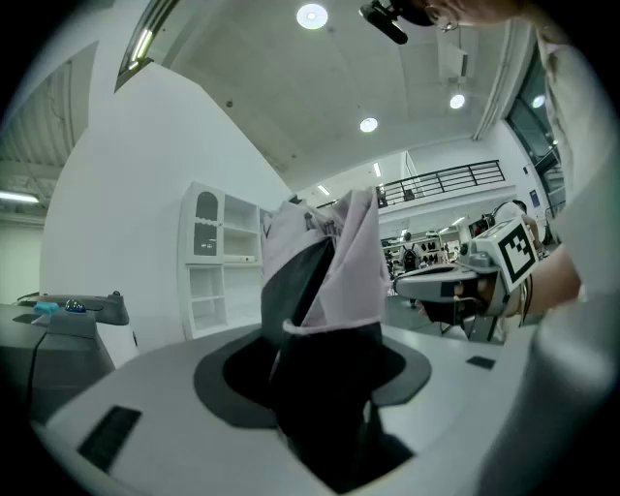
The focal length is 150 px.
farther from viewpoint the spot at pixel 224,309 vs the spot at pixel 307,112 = spot at pixel 307,112
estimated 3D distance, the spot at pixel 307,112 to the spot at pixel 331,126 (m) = 0.8
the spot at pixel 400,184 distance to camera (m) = 4.0
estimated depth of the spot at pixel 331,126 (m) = 3.5
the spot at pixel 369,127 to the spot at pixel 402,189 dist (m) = 2.1
